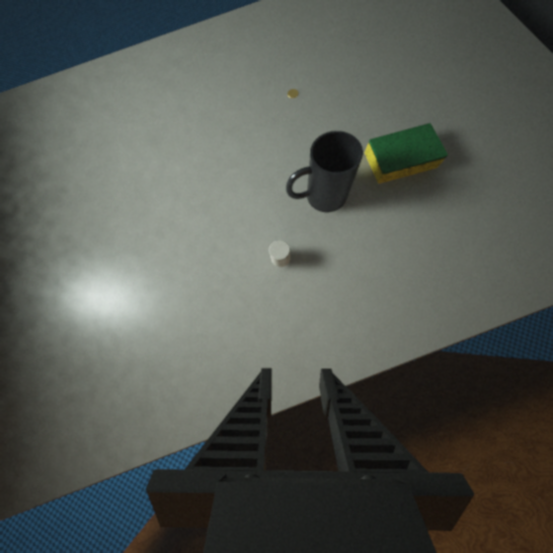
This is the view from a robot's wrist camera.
(1) What's the camera depth reading for pixel (496, 150) in centimetres? Leave out the unit.
Solution: 39.1
(2) Quick one: depth of the mug at pixel (331, 158) in centimetres? Leave out the unit.
Solution: 35.7
(3) Need to know if the sponge at pixel (405, 153) is further from the camera than the coin at pixel (292, 93).
Solution: No.
(4) What's the distance from my viewpoint to the cylinder at pixel (279, 253) in centimetres? Leave out the unit.
Solution: 33.5
